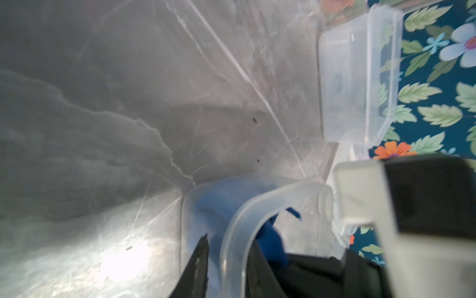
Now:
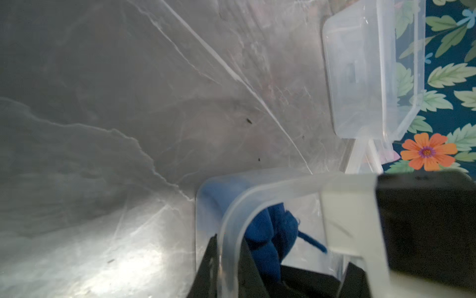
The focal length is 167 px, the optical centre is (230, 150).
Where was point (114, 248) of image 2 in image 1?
[133, 236]
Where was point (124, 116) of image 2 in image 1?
[148, 107]
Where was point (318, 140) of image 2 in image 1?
[310, 142]
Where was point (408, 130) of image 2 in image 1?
[383, 138]
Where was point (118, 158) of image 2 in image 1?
[141, 147]
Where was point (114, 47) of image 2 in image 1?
[143, 39]
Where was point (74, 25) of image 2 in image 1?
[108, 14]
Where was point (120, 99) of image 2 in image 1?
[146, 91]
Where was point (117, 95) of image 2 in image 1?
[144, 86]
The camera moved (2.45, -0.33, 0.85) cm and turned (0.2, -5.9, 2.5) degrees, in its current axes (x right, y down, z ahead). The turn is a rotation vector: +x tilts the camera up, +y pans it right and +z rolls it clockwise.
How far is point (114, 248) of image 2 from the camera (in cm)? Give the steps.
In image 1: (133, 236)
Lens distortion: small, but non-square pixels can throw off triangulation
Depth by eye ≈ 10.7 cm
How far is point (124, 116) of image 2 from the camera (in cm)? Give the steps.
In image 1: (148, 107)
Lens distortion: small
Corrected for the turn = (148, 107) rotated by (-0.2, 5.9, -2.5) degrees = (167, 113)
Shift in x = 167 − 124 = 43 px
Pixels from centre = 167 − 230 = -63 px
Depth = (focal length × move right − pixels from centre × move ahead) / shift = (167 × 2.45 − (-63) × 0.85) / 43 = (409.15 − (-53.55)) / 43 = 462.7 / 43 = 10.8 cm
